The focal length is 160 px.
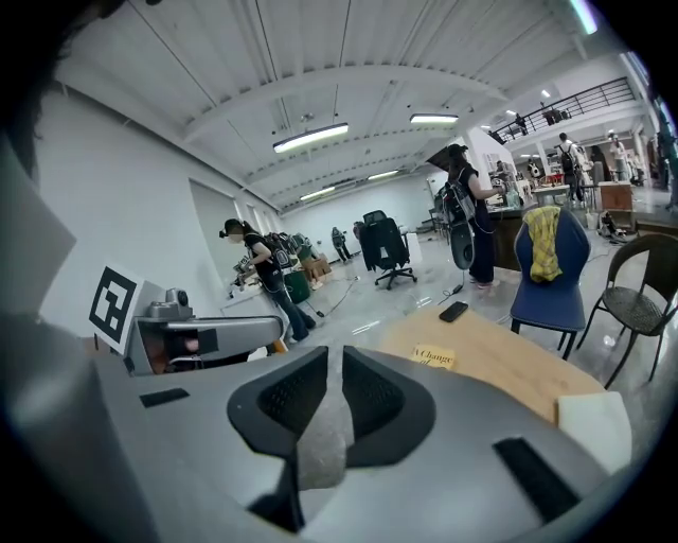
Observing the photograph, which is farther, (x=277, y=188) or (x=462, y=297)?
(x=277, y=188)

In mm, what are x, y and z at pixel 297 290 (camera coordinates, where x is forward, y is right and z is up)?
(3052, -824, -401)

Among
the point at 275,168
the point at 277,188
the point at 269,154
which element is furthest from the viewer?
the point at 277,188

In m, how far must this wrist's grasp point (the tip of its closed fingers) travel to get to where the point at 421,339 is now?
0.675

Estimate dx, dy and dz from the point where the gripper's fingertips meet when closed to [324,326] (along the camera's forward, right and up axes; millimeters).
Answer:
(1813, -174, -651)

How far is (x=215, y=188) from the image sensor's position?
208.0 cm

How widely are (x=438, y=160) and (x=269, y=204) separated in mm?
5676

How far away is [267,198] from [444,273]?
4661mm

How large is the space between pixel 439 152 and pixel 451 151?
442.5cm

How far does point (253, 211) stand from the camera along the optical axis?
3604mm

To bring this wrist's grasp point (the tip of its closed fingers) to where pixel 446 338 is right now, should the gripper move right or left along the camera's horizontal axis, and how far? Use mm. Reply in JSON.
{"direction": "right", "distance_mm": 450}

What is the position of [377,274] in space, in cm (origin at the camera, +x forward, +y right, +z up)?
(311.7, 76.2, -9.1)

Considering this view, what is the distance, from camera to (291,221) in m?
4.771

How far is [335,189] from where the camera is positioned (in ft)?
15.265

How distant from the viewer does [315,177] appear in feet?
14.001

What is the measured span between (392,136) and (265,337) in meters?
4.414

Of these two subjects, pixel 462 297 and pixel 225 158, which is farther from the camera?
pixel 225 158

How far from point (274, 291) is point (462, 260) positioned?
192.9 cm

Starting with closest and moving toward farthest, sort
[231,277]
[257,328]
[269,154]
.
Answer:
[257,328] < [231,277] < [269,154]

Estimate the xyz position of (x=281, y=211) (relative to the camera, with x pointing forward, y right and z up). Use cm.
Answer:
(473.7, -183.6, 183.7)

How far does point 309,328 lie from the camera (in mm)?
1969

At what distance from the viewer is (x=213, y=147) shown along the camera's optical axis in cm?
163.1

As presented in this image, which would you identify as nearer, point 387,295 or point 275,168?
point 387,295

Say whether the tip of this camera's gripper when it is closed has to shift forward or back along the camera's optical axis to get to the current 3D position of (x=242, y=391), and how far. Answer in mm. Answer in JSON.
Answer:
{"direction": "back", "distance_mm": 57}

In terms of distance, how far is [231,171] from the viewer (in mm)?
2277

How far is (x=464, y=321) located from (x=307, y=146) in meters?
3.591

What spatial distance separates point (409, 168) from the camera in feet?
14.893
